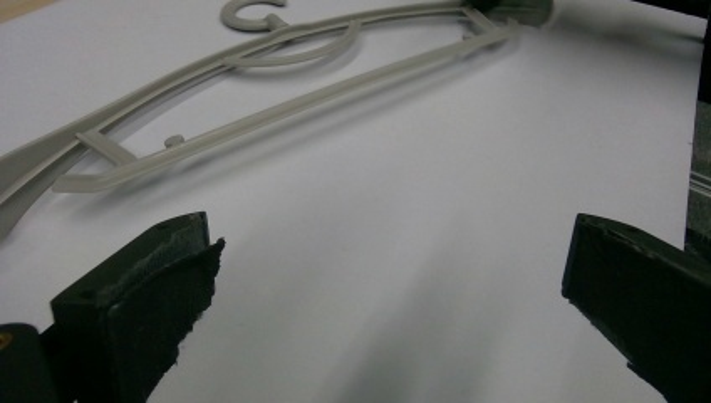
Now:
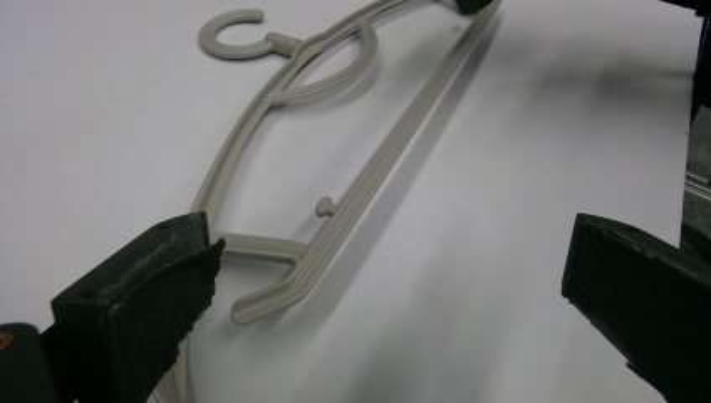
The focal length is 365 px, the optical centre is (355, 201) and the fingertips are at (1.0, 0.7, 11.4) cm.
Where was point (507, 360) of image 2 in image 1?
[502, 361]
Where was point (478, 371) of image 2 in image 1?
[473, 372]
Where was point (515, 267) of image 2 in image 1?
[512, 268]
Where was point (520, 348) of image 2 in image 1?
[516, 349]
